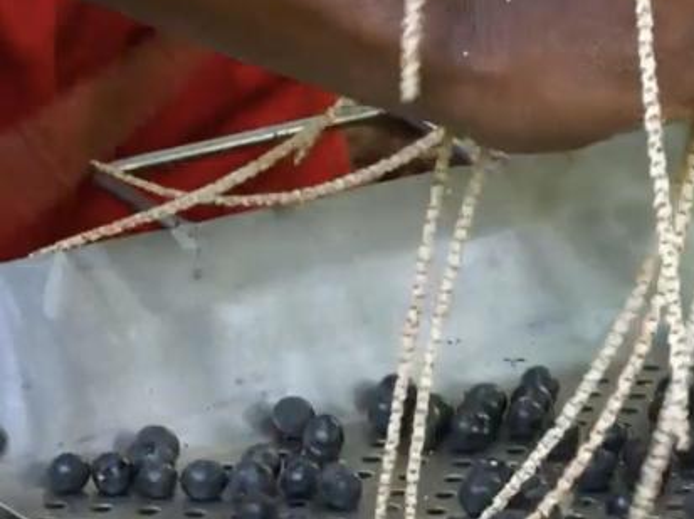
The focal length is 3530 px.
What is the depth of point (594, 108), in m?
0.832
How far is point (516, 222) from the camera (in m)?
0.999
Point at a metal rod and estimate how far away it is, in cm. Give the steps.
Location: (242, 140)
Endpoints: (111, 163), (380, 110)
Apparent span = √((380 - 111)² + (163 - 110)²) = 274 px
Real span ≈ 7.5 cm
Depth = focal length × real span / apparent span = 3530 × 7.5 / 274 = 96.6 cm
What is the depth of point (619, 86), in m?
0.831
